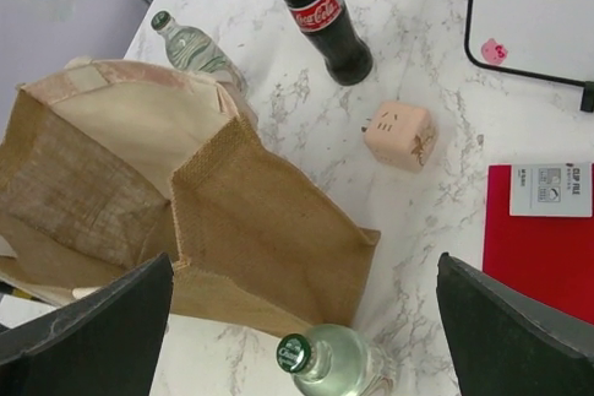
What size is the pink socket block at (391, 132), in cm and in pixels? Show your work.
Actual size ≈ 7.6 cm
Opposite edges: (369, 126), (434, 144)
Size in the image = √((434 - 369)² + (144 - 126)²) = 67 px
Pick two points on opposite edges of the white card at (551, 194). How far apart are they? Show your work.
Actual size ≈ 5.1 cm
Opposite edges: (551, 164), (551, 216)
Size in the image = 216 - 164 = 52 px
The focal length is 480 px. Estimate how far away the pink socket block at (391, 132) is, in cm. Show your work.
Distance from the camera = focal length · actual size / size in the image = 480 · 7.6 / 67 = 54.4 cm
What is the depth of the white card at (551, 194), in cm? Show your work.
Distance from the camera = focal length · actual size / size in the image = 480 · 5.1 / 52 = 47.1 cm
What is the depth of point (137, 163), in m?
0.606
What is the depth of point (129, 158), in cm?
59.8
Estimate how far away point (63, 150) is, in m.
0.525
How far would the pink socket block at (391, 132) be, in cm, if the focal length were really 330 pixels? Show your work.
Distance from the camera = focal length · actual size / size in the image = 330 · 7.6 / 67 = 37.4 cm
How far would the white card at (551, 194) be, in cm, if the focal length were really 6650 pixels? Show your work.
Distance from the camera = focal length · actual size / size in the image = 6650 · 5.1 / 52 = 652.2 cm
